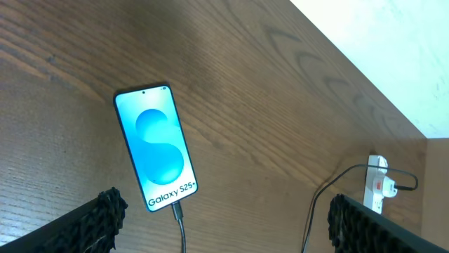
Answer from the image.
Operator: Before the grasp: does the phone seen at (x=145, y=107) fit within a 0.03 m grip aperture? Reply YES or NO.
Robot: NO.
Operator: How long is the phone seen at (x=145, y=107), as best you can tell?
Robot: The overall length of the phone seen at (x=145, y=107) works out to 0.158 m.
